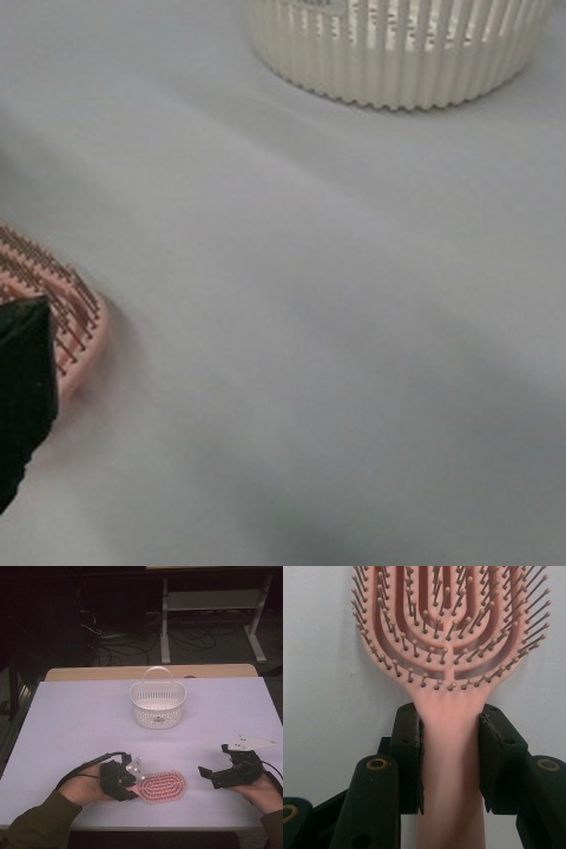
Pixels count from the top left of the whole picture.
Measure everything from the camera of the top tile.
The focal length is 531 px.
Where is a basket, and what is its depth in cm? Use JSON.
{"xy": [403, 37], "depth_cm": 20.8}
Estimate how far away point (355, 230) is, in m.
0.199
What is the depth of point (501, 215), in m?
0.195
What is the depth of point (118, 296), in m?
0.193
